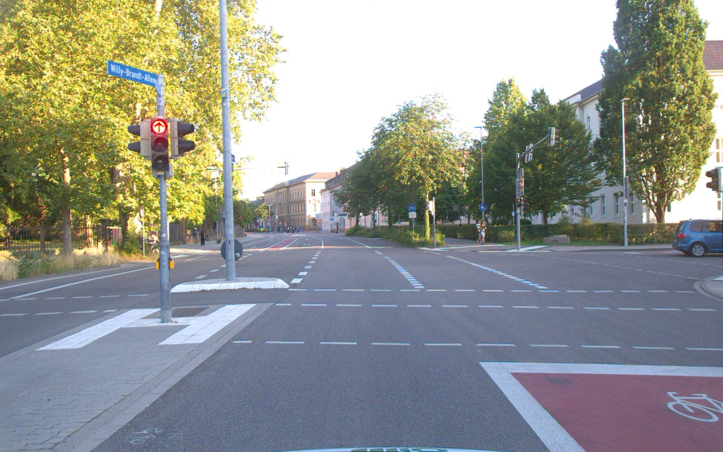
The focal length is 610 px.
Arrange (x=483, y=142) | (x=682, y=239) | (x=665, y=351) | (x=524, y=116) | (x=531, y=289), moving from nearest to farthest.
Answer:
(x=665, y=351) → (x=531, y=289) → (x=682, y=239) → (x=524, y=116) → (x=483, y=142)

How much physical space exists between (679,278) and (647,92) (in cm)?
2423

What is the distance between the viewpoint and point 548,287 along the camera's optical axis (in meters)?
15.7

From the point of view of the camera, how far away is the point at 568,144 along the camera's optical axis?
1781 inches

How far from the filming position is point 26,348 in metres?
8.39

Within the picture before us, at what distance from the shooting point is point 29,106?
936 inches

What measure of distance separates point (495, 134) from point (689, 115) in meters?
18.1

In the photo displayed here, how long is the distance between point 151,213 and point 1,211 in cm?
2293

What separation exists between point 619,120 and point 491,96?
54.0ft

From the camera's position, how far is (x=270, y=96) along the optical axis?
139 feet

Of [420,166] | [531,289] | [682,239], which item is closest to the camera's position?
[531,289]

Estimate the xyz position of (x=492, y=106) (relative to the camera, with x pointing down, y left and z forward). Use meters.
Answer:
(-10.03, -11.31, 55.11)

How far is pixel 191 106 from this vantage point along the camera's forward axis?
126 ft

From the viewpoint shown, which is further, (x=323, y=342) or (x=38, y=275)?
(x=38, y=275)

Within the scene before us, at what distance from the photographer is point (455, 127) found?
141 ft

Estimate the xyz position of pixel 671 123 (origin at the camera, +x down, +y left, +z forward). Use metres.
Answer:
(-5.95, -19.22, 38.48)

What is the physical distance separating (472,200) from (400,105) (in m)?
12.3

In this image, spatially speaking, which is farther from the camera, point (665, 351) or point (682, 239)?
point (682, 239)

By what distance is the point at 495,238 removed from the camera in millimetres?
46372

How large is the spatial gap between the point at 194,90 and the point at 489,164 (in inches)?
919

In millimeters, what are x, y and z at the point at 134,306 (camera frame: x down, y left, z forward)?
(1692, 4955, 12921)

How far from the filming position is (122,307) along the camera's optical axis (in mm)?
12588

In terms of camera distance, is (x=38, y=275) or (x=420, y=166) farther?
(x=420, y=166)
